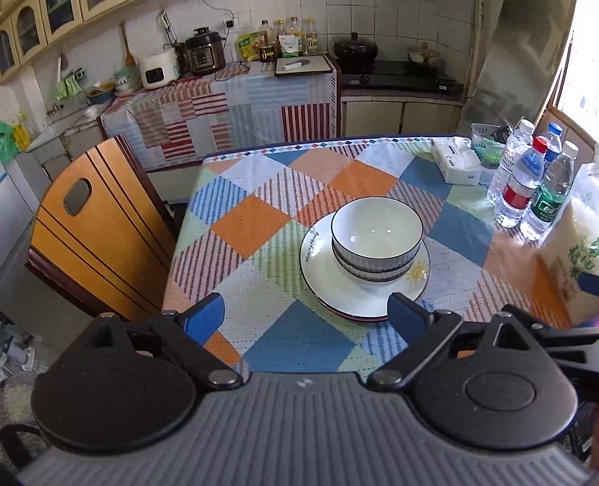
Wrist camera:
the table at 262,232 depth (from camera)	0.53 metres
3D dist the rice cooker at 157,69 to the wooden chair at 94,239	1.23 metres
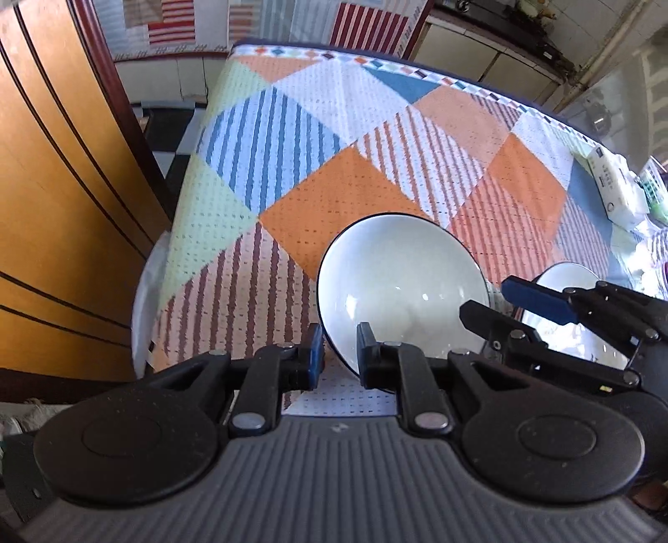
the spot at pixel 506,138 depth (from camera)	0.37 metres
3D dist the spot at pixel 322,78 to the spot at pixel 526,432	0.39 metres
